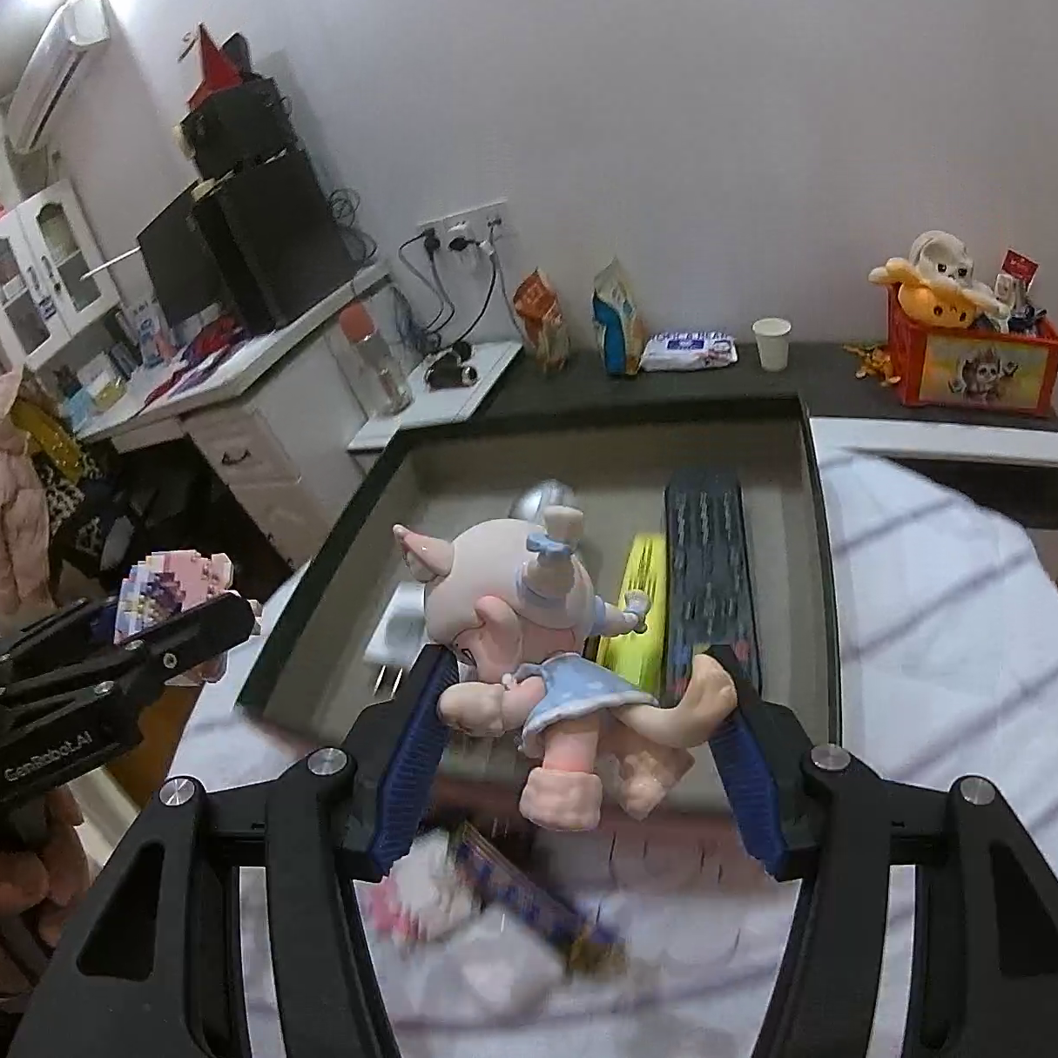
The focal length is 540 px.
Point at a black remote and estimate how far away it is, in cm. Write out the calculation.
Pixel: (706, 571)
Opposite edges: (668, 587), (751, 579)
Size in the image = √((751 − 668)² + (587 − 579)²) = 83 px
Real size ≈ 4.2 cm
Depth = focal length × real size ÷ size in the image = 540 × 4.2 ÷ 83 = 27.3 cm
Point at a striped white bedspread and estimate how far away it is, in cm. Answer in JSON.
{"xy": [959, 623], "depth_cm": 21.4}
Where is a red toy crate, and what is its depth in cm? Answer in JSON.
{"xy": [976, 353], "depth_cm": 67.7}
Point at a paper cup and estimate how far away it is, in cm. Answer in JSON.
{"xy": [771, 343], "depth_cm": 92.1}
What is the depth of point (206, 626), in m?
0.146
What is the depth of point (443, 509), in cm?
38.2
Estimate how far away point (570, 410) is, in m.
0.335
